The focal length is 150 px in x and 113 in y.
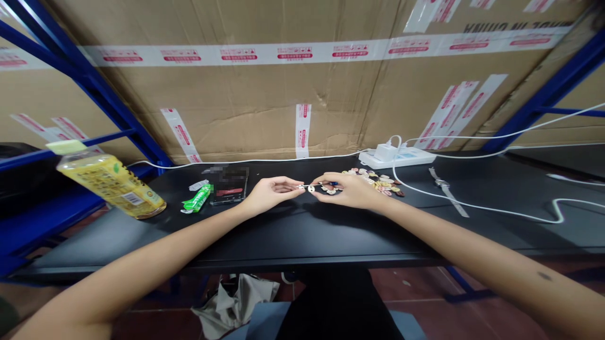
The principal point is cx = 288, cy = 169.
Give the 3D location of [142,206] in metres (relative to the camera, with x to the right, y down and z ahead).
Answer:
(-0.298, 0.099, 0.304)

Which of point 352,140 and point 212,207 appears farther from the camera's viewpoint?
point 352,140

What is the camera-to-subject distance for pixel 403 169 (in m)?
0.45

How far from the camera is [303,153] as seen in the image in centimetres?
53.1

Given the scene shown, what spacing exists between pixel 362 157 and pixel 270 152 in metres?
0.31

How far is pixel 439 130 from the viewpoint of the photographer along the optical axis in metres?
0.49

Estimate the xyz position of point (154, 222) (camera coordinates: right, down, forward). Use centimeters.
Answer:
(-28.7, 14.9, 31.8)

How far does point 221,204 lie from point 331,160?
0.40 m

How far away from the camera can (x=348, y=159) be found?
21.42 inches

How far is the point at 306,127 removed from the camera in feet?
1.58

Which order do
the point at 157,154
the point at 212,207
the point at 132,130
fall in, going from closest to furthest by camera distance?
the point at 212,207 < the point at 132,130 < the point at 157,154

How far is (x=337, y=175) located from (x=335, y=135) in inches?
11.65

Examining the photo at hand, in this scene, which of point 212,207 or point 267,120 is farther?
point 267,120

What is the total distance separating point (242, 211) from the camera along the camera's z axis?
255mm

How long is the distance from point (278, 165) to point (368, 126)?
1.108ft

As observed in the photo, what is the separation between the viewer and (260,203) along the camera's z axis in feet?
0.87

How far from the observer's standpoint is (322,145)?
522 mm

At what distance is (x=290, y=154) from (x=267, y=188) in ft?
0.93

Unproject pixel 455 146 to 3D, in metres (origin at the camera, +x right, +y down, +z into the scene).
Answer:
(0.595, -0.109, 0.538)

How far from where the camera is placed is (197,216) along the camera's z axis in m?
0.33

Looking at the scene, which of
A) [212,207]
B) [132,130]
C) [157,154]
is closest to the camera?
[212,207]

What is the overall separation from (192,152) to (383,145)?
0.61m
